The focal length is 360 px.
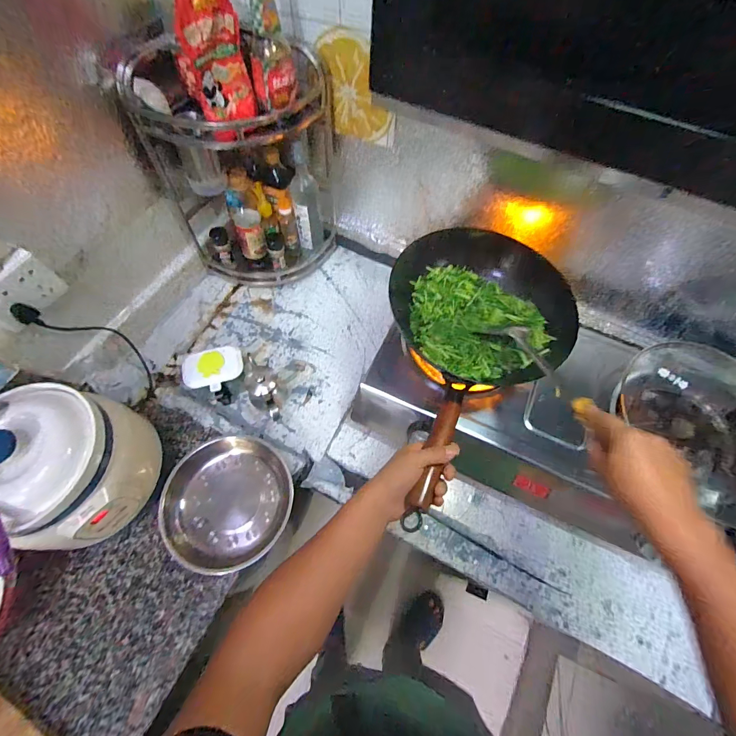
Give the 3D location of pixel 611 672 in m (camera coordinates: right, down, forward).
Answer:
(0.572, 0.715, 0.835)

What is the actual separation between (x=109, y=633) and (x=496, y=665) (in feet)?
3.785

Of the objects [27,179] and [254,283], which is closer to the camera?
[27,179]

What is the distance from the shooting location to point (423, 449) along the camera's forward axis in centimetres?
45.3

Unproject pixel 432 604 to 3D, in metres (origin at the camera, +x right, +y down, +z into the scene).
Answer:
(0.217, 0.801, 1.204)

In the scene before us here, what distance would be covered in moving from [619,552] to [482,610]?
784mm

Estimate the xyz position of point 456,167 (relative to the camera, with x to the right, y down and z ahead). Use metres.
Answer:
(0.169, -0.383, 0.678)

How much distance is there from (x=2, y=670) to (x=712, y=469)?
1.198m

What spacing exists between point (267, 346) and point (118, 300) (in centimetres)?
30.7

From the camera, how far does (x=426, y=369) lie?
2.212 feet

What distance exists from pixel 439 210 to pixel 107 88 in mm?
618

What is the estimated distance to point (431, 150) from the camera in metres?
0.674

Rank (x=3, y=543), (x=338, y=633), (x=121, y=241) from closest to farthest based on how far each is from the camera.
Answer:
(x=3, y=543), (x=121, y=241), (x=338, y=633)

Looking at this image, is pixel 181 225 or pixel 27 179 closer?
pixel 27 179

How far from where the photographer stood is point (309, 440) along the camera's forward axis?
2.426 feet

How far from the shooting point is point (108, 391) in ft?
2.411

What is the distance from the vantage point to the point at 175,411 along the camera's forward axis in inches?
28.77

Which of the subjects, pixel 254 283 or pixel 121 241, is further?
pixel 254 283

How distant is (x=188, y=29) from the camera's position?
1.558ft

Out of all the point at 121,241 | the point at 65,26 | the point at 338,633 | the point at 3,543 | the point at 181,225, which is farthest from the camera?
the point at 338,633

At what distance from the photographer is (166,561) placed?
0.613 metres

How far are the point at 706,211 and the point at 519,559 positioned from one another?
0.642 m

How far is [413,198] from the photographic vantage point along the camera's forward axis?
0.772 m
